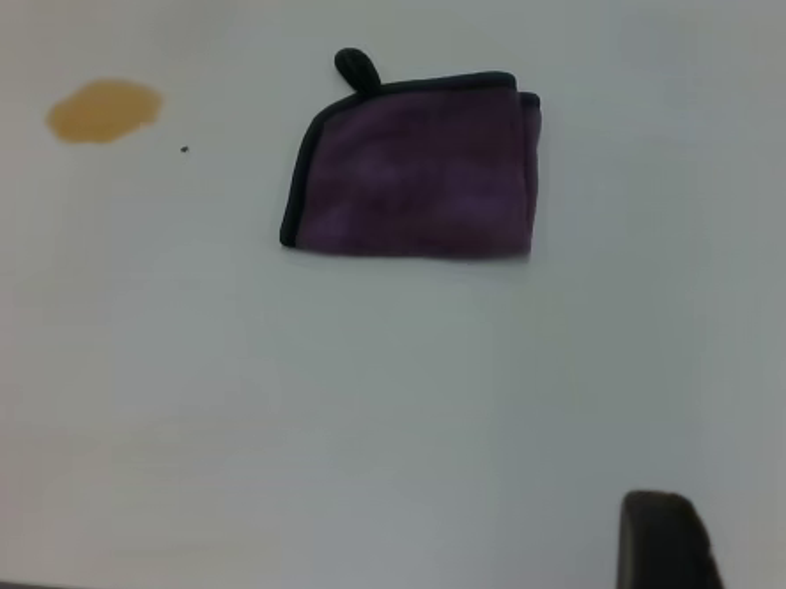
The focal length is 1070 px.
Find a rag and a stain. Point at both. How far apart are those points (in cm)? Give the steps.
Rag: pixel (415, 168), depth ≈ 57.5 cm
Stain: pixel (103, 110), depth ≈ 61.0 cm
Difference in the image plane ≈ 18.0 cm
Depth difference = 61.0 - 57.5 = 3.5 cm
Total distance = √(difference in the image plane² + depth difference²) = √(18.0² + 3.5²) = 18.3 cm
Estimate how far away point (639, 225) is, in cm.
57.4
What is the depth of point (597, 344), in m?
0.534
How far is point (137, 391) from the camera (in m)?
0.518
